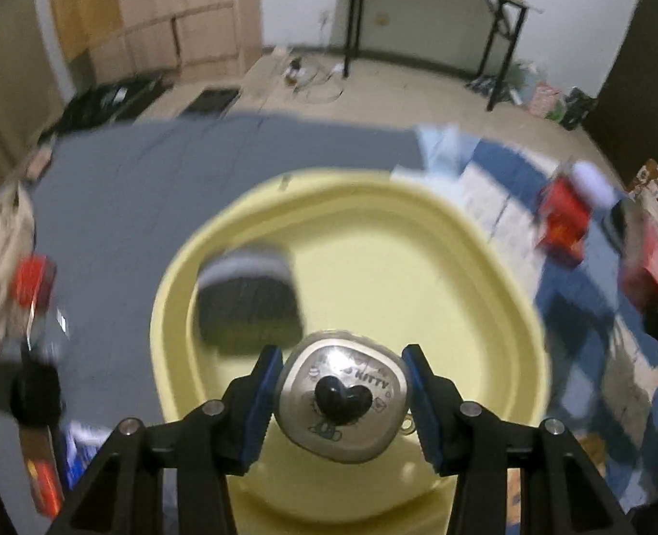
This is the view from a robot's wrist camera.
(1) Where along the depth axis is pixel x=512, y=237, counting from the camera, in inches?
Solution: 9.5 in
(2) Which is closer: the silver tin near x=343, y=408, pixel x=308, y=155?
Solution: the silver tin near x=343, y=408
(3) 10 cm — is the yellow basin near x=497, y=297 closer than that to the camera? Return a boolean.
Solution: false
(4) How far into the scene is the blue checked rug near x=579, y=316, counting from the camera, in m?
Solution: 0.202 m
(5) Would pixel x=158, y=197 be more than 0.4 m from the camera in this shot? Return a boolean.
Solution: false
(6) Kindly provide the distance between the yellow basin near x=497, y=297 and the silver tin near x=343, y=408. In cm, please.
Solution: 15.6 cm
